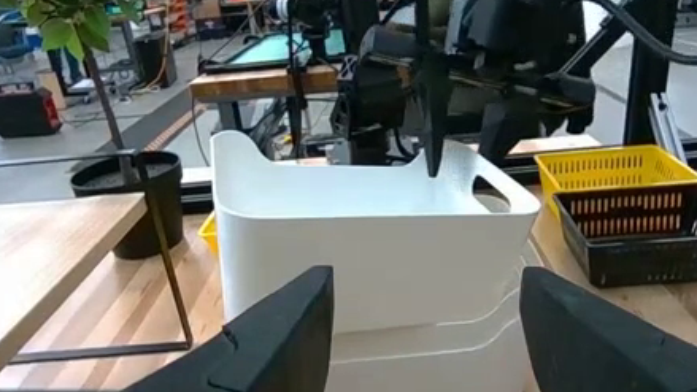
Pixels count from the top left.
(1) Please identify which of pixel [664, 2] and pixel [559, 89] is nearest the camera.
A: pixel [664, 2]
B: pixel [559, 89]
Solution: B
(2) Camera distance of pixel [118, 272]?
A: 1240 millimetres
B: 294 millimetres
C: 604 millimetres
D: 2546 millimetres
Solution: C
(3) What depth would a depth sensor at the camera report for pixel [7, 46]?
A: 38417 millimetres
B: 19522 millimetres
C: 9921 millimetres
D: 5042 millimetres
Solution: D
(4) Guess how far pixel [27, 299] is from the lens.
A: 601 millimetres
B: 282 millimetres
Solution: B
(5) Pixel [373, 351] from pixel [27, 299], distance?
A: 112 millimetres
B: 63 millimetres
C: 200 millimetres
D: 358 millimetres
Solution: C
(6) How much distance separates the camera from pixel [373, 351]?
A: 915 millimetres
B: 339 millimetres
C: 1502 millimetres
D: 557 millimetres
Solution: B
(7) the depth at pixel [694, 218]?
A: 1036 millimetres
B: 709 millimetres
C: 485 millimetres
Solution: C
